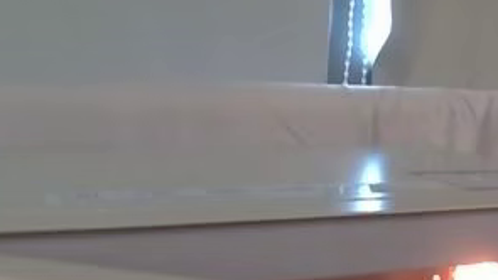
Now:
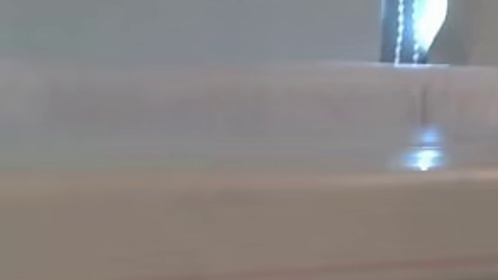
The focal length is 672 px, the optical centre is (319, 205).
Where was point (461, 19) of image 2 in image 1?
[405, 32]
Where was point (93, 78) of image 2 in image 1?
[55, 100]
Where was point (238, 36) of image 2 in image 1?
[189, 47]
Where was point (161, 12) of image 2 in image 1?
[112, 23]
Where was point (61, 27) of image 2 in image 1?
[9, 37]
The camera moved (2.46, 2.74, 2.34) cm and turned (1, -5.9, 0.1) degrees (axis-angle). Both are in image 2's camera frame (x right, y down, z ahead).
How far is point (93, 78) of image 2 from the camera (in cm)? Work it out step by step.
Same point in image 1: (55, 100)
Lens distortion: small
Corrected for the turn = (55, 100) rotated by (-1, 5.9, -0.1) degrees = (132, 116)
Shift in x = 132 - 93 = 39 px
Pixels from centre = 132 - 319 = -187 px
Depth = (focal length * move right - pixels from centre * move ahead) / shift = (672 * 2.46 - (-187) * 2.34) / 39 = (1653.12 - (-437.58)) / 39 = 2090.7 / 39 = 53.6 cm
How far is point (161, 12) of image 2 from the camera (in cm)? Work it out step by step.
Same point in image 1: (112, 23)
Lens distortion: small
Corrected for the turn = (112, 23) rotated by (-1, 5.9, -0.1) degrees = (186, 40)
Shift in y = 40 - 12 = 28 px
Pixels from centre = 40 - 205 = -165 px
Depth = (focal length * move down - pixels from centre * move ahead) / shift = (672 * 2.74 - (-165) * 2.34) / 28 = (1841.28 - (-386.1)) / 28 = 2227.38 / 28 = 79.5 cm
